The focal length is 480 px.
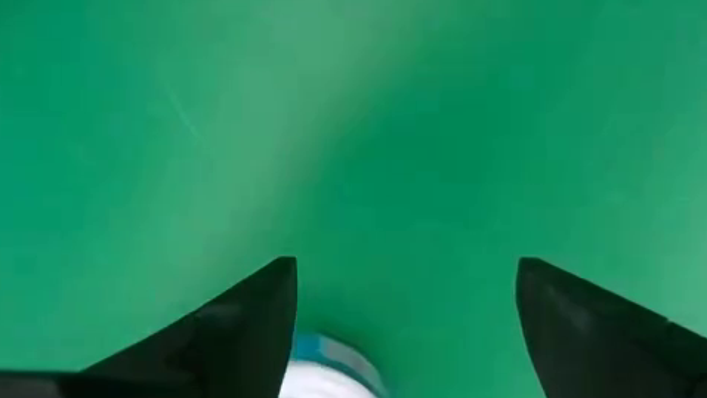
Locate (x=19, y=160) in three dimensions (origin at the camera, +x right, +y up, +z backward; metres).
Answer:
(-0.168, 0.019, -0.238)

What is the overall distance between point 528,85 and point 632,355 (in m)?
0.18

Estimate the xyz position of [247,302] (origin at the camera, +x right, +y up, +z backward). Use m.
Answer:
(-0.017, -0.017, -0.079)

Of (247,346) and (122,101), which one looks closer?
(247,346)

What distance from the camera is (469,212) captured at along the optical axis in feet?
0.78

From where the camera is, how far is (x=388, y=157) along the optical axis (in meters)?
0.23

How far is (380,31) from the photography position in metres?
0.22

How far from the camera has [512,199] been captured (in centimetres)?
23.4

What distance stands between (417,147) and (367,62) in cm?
4.6

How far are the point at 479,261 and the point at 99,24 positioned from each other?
21.7 centimetres

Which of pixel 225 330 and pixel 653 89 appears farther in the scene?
pixel 653 89

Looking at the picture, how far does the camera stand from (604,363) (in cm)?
6.6

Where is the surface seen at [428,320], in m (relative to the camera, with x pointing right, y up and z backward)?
(0.038, -0.063, -0.249)

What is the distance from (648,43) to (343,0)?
5.54 inches

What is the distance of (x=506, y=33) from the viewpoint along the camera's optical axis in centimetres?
21.9

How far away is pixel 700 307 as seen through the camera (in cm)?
24.3

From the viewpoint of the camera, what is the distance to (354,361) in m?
0.23

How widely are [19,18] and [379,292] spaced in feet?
0.72

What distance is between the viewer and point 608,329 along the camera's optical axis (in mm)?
71

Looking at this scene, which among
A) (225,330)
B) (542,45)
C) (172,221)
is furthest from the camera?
(172,221)

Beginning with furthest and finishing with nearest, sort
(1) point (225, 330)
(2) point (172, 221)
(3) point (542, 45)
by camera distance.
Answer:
1. (2) point (172, 221)
2. (3) point (542, 45)
3. (1) point (225, 330)

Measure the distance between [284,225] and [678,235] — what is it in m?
0.19

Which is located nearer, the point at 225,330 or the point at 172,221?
the point at 225,330
